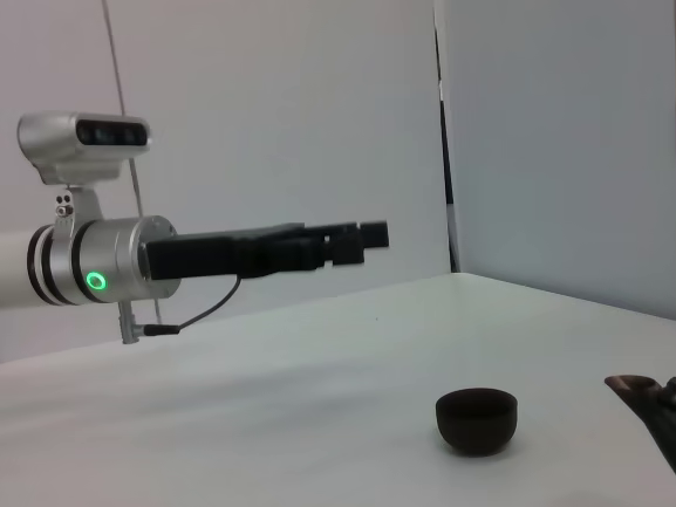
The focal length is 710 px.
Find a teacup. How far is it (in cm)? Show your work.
Location: (477, 420)
Edges: (437, 422), (516, 422)
Span in the image = 516 − 437 = 79 px
Real span ≈ 4.8 cm
Distance = focal length × real span / span in the image = 710 × 4.8 / 79 = 43.1 cm
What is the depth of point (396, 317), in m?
0.79
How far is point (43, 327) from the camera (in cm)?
76.3
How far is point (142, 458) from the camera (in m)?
0.49
